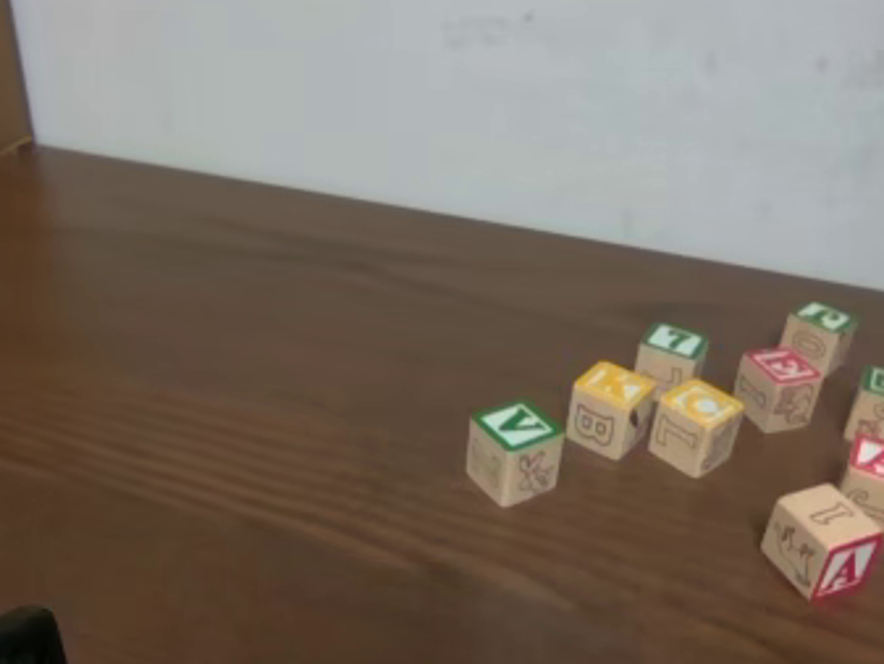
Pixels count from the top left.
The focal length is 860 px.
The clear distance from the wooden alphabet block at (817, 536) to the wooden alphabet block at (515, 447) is 8.7 cm.
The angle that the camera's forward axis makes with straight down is 60 degrees.
